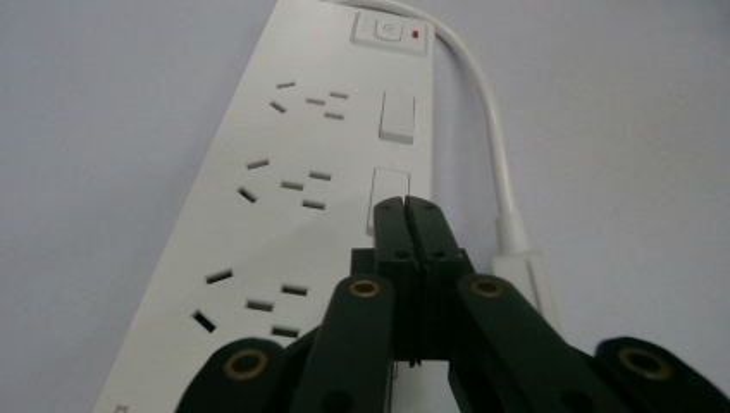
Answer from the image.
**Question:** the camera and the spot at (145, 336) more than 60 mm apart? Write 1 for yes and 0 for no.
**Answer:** 1

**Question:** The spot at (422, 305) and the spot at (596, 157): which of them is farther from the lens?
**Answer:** The spot at (596, 157) is further.

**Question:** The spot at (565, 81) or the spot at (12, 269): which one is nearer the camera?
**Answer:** The spot at (12, 269) is the nearer one.

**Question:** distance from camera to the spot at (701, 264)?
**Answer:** 170 mm, roughly.

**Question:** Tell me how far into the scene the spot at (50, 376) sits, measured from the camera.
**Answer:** The spot at (50, 376) sits about 117 mm away.

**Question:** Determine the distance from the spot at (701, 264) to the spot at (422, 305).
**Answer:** About 170 mm, straight-line.

